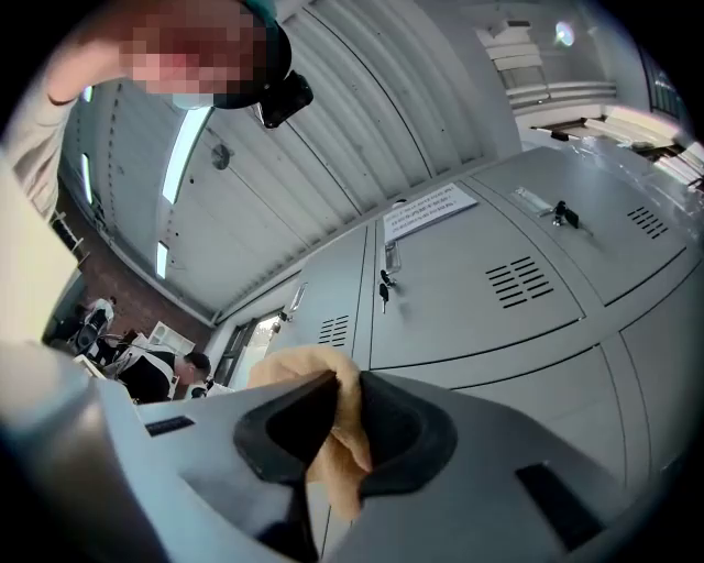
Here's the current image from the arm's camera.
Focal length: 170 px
Q: I'm checking: the cloth at pixel (296, 368) further than 0.2 metres from the camera? Yes or no?
A: no
Q: Which one is more in the foreground, the spot at pixel (252, 282) or the spot at pixel (232, 239)?
A: It's the spot at pixel (232, 239).
Q: Which is nearest the camera out of the spot at pixel (227, 184) and the spot at pixel (482, 205)?
A: It looks like the spot at pixel (482, 205) is nearer.
Q: Work out how far the spot at pixel (219, 377) is from the camera's viewpoint. Measure in m. Round it.
A: About 2.3 metres from the camera.
Q: Give me the depth of the spot at pixel (298, 265). Measure in m. Round it.
A: The spot at pixel (298, 265) sits about 1.8 metres away.
Q: Is the spot at pixel (479, 342) at less than 0.07 metres from the camera? Yes or no?
A: no
Q: Quick check: how far is the cloth at pixel (296, 368) from the spot at pixel (227, 184) (m)? Round it.
A: Estimated: 2.1 metres.
